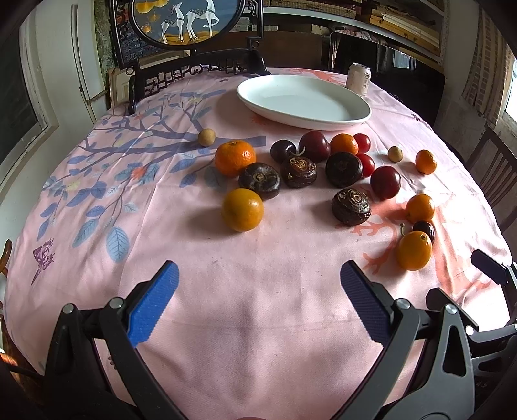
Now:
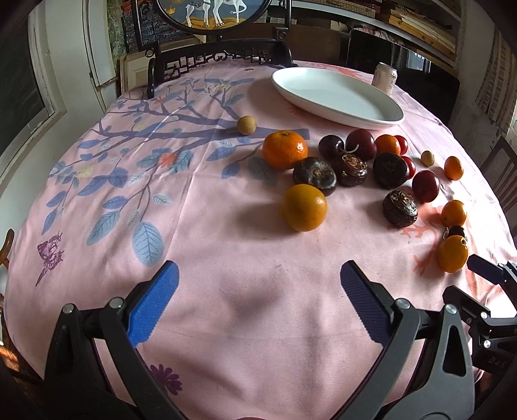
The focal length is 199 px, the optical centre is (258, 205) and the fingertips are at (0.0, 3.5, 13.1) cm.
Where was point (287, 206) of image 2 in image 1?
[225, 209]
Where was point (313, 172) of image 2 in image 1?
[256, 177]
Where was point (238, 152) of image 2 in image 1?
[197, 162]
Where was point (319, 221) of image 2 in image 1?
[253, 222]
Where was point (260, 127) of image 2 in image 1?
[221, 138]
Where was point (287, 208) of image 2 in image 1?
[225, 211]
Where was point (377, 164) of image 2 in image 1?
[329, 164]
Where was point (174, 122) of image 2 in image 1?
[148, 137]
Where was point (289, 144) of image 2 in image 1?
[234, 153]
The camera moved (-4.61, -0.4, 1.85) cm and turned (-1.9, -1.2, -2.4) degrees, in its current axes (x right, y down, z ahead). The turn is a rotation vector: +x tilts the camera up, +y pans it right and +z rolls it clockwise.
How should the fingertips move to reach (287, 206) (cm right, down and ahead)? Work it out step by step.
Match in image 1: (225, 209)
Lens distortion: small
Without the rotation = (225, 209) rotated by (1.9, 1.2, 2.4) degrees = (229, 201)
Shift in x = 229 − 287 = -58 px
Pixels from centre = 229 − 258 = -29 px
Depth = (focal length × move right − pixels from centre × move ahead) ÷ shift = (199 × (-4.61) − (-29) × 1.85) ÷ (-58) = (-917.39 − (-53.65)) ÷ (-58) = -863.74 ÷ (-58) = 14.9 cm
Right of the camera = (x − centre x) × depth ÷ focal length = (287 − 258) × 14.9 ÷ 199 = 2.2 cm
Down from the camera = (y − centre y) × depth ÷ focal length = (206 − 205) × 14.9 ÷ 199 = 0.1 cm
Offset = (right, down, depth) − fingertips = (2.2, 0.1, 14.9) − (0.0, 3.5, 13.1) = (2.2, -3.4, 1.8) cm
Is that point where the fingertips would close? no
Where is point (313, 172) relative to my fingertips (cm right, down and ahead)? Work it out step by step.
Match in image 1: (256, 177)
Lens distortion: small
Without the rotation = (256, 177) rotated by (1.9, 1.2, 2.4) degrees = (261, 170)
Shift in x = 261 − 313 = -52 px
Pixels from centre = 261 − 258 = 3 px
Depth = (focal length × move right − pixels from centre × move ahead) ÷ shift = (199 × (-4.61) − 3 × 1.85) ÷ (-52) = (-917.39 − 5.55) ÷ (-52) = -922.94 ÷ (-52) = 17.7 cm
Right of the camera ≈ 5.1 cm
Down from the camera ≈ -3.0 cm
Offset = (right, down, depth) − fingertips = (5.1, -3.0, 17.7) − (0.0, 3.5, 13.1) = (5.1, -6.5, 4.6) cm
Is that point where the fingertips would close? no
